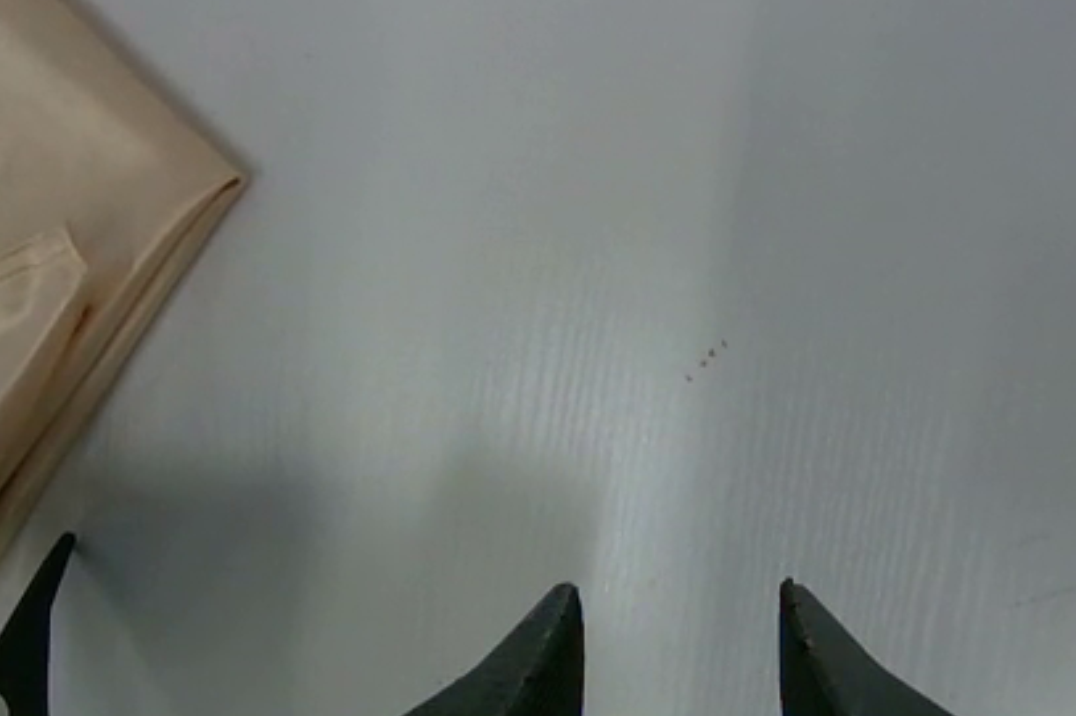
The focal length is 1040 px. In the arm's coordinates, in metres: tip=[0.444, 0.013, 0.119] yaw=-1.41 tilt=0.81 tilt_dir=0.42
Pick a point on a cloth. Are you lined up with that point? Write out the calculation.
Cloth: at (35, 202)
Going straight down, the gripper lands at: (798, 503)
Offset right in the image ≈ -0.224 m
Offset up in the image ≈ 0.084 m
Image right, in the arm's axes = (cos(yaw), sin(yaw)) = (cos(-1.41), sin(-1.41)) = (0.160, -0.987)
Image up, in the arm's axes = (-sin(yaw), cos(yaw)) = (0.987, 0.160)
Move = offset right × image right + offset up × image up = -0.224 × (0.160, -0.987) + 0.084 × (0.987, 0.160) = (0.047, 0.235) m
Target = tip + move = (0.444, 0.013) + (0.047, 0.235) = (0.491, 0.248) m
Distance to move = √(0.047² + 0.235²) = 0.240 m
Lined up (within 0.02 m)? 0.240 ≥ 0.02, so no
